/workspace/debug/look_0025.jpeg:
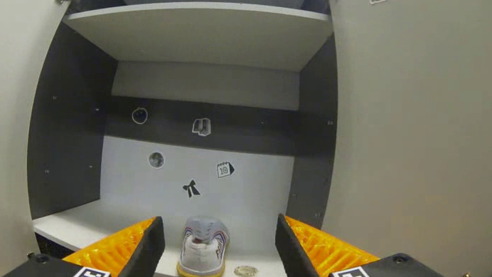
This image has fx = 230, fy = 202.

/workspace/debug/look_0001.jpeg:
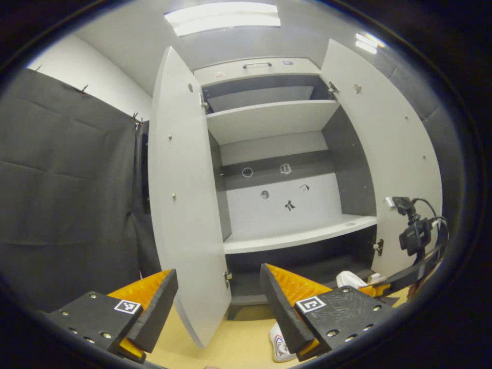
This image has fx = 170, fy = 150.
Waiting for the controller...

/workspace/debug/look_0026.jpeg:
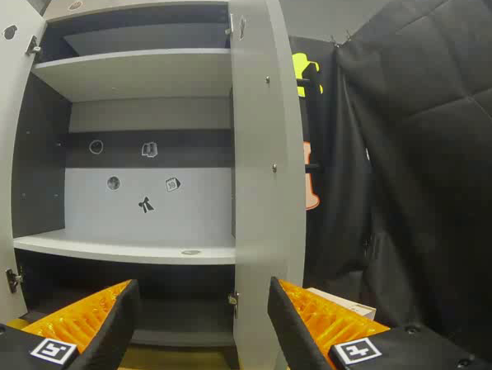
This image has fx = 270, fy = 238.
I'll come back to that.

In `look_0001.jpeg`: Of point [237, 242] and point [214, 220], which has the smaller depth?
Point [214, 220].
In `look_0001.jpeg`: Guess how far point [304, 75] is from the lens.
18.5 inches.
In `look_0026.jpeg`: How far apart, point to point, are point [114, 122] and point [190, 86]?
10.1 inches.
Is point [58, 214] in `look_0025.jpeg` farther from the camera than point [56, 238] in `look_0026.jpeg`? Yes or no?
No.
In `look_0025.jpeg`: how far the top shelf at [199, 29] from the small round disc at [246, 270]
18.4 inches.
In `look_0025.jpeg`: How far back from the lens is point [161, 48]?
17.1 inches.
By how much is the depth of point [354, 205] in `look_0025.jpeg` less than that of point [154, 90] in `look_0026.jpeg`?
17.4 inches.
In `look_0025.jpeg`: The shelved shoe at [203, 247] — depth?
10.4 inches.
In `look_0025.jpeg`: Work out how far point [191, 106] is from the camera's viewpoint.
20.8 inches.
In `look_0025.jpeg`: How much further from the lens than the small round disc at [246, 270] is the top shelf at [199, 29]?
2.0 inches.
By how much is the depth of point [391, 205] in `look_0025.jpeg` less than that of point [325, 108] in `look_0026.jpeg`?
37.2 inches.
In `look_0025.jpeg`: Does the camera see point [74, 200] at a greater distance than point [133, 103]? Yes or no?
No.
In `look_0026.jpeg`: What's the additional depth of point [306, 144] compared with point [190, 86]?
16.9 inches.
